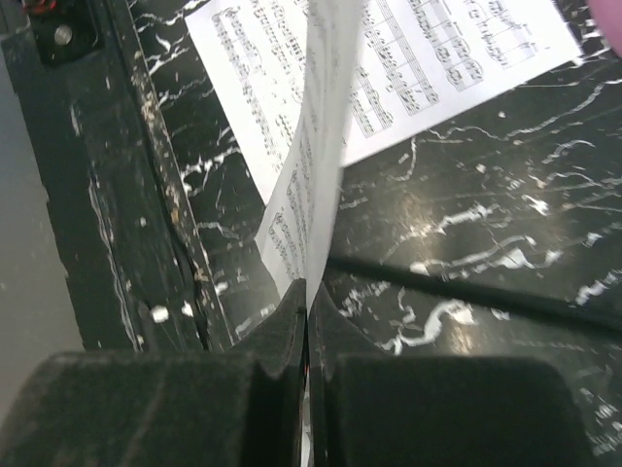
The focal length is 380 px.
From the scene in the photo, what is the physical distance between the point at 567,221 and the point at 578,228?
1.0 cm

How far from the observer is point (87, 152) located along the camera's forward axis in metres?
0.39

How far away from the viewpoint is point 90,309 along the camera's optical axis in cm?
37.0

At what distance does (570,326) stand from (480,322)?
0.07 metres

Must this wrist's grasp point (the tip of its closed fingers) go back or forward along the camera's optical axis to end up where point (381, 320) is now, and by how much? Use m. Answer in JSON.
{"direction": "forward", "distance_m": 0.177}

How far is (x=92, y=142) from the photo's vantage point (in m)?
0.39

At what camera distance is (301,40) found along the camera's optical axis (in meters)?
0.35

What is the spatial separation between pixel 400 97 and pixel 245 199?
167 mm

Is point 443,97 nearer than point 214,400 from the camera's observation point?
No

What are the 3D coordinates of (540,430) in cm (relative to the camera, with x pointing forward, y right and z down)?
(3.0, 1.8, 1.5)

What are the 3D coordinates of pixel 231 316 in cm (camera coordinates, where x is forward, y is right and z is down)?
(34.8, -7.3, 7.2)

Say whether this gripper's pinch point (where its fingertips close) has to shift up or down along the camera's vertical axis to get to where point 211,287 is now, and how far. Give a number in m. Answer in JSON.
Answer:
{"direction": "down", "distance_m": 0.027}

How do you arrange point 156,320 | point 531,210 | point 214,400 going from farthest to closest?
point 156,320 → point 531,210 → point 214,400

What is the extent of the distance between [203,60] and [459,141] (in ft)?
0.83

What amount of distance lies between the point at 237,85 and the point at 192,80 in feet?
0.15

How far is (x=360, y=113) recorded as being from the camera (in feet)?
1.12

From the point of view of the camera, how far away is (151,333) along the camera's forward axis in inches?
14.25

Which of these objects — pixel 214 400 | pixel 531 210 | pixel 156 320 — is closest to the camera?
pixel 214 400

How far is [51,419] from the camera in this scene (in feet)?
0.10

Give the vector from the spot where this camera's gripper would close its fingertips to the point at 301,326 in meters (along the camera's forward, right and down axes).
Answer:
(-0.053, -0.001, 0.003)

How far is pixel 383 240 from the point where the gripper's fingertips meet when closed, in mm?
193

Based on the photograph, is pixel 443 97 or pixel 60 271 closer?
pixel 443 97

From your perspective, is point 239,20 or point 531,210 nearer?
point 531,210

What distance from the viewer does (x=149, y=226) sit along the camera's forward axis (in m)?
0.37

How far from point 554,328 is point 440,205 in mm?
133

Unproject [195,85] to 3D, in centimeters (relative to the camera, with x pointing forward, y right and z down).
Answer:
(36.8, -11.2, -14.8)

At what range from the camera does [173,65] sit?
373 mm
